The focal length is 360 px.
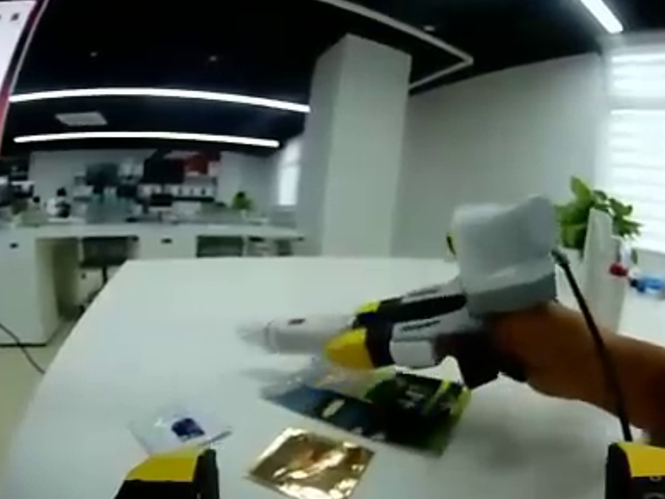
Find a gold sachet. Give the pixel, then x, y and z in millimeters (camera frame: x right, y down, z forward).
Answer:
[307, 467], at (-21, 132, 196)

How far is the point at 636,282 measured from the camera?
3.540 ft

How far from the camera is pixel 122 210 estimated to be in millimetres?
4670

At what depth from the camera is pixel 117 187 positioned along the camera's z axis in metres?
4.60

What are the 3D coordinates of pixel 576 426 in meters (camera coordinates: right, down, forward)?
(0.196, 0.145, 0.222)

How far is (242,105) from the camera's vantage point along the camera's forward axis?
5097 mm

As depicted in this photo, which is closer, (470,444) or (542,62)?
(470,444)

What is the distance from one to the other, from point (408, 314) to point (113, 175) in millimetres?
5534

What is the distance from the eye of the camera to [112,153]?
526.6 centimetres

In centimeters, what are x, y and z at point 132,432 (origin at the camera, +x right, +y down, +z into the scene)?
(-15.1, 12.2, 20.8)

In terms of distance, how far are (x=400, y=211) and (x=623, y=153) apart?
255.9 centimetres

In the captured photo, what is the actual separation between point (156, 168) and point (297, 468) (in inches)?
211.75

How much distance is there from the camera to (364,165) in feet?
9.89

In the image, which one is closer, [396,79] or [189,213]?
[396,79]

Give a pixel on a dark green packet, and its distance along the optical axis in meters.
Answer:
(383, 405), 0.270 meters

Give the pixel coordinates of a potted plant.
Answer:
(580,213)

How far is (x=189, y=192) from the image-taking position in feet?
17.09

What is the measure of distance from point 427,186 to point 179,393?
374.0 centimetres

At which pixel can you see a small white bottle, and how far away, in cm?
(287, 336), 30.4 cm

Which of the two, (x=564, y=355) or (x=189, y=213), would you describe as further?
(x=189, y=213)

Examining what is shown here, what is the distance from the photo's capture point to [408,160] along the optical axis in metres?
4.07

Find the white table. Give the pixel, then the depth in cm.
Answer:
(185,316), 49.1 cm
